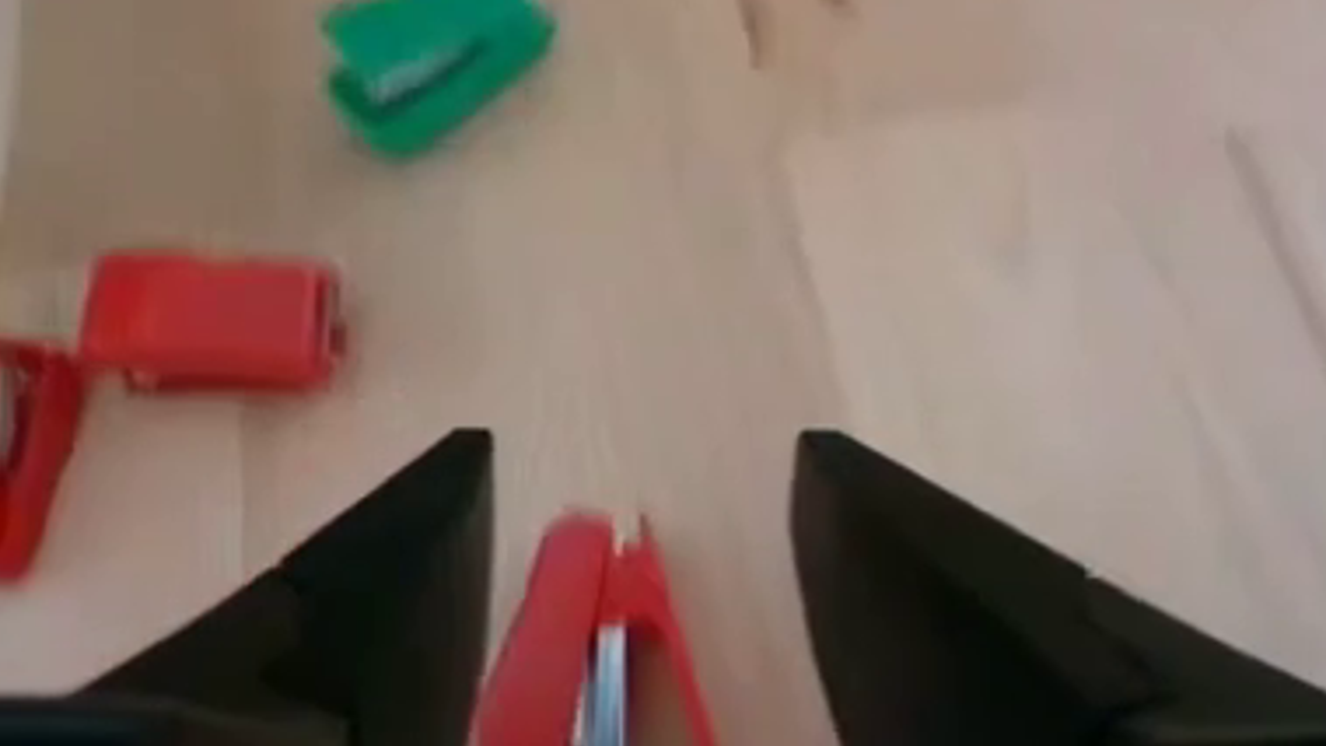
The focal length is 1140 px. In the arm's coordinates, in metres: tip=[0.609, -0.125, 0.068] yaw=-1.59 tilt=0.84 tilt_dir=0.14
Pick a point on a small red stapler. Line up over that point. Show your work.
Small red stapler: pixel (596, 670)
Going straight down, the gripper lands at: (674, 584)
Offset right in the picture ≈ -0.011 m
Offset up in the picture ≈ -0.011 m
Picture right, in the arm's axes = (cos(yaw), sin(yaw)) = (cos(-1.59), sin(-1.59)) = (-0.019, -1.000)
Picture up, in the arm's axes = (-sin(yaw), cos(yaw)) = (1.000, -0.019)
Move = offset right · picture right + offset up · picture up = -0.011 · (-0.019, -1.000) + (-0.011) · (1.000, -0.019) = (-0.011, 0.011) m
Goal = tip + move = (0.609, -0.125) + (-0.011, 0.011) = (0.598, -0.114) m
Distance to move = √((-0.011)² + 0.011²) = 0.016 m
Lined up already (within 0.02 m)? 0.016 < 0.02, so yes
